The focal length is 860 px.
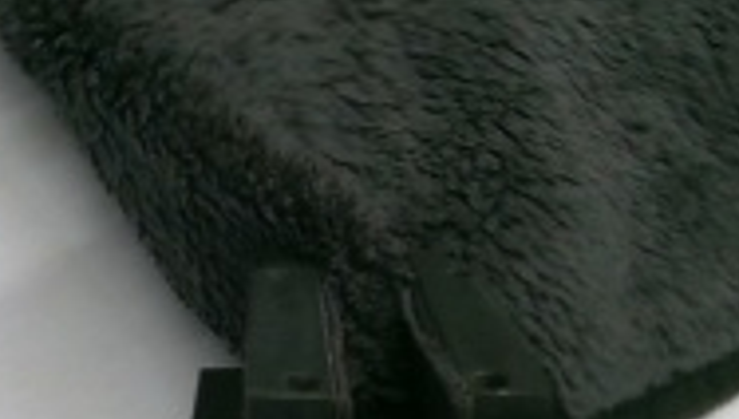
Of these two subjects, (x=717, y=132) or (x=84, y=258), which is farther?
(x=717, y=132)

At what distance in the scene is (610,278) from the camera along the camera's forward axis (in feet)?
0.498

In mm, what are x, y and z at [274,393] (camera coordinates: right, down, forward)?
(-9, 17, 76)

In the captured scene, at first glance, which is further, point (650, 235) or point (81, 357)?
point (650, 235)

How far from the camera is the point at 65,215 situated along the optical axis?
4.86 inches

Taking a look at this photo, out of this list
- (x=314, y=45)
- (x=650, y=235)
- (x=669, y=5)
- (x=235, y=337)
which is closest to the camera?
(x=235, y=337)

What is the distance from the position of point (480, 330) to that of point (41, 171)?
2.85 inches

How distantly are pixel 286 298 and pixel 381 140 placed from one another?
0.142 feet

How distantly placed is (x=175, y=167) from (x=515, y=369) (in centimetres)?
5.3

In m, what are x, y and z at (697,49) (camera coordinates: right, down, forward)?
(0.066, -0.032, 0.187)

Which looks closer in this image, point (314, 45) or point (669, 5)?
point (314, 45)

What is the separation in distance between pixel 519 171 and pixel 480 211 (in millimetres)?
14

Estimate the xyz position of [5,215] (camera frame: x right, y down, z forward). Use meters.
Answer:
(-0.053, 0.001, 0.121)

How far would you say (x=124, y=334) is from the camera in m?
0.121

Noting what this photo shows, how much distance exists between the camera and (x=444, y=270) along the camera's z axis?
0.361 ft

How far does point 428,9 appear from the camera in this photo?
154 mm

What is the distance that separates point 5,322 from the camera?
0.114 m

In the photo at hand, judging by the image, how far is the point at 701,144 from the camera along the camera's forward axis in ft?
0.591

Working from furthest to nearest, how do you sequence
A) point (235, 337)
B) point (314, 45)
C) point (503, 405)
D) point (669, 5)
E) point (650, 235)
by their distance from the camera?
point (669, 5) → point (650, 235) → point (314, 45) → point (235, 337) → point (503, 405)

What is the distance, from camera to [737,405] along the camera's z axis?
6.63 inches

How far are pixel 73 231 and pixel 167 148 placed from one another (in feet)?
0.080

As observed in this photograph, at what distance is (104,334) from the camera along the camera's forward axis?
0.392ft
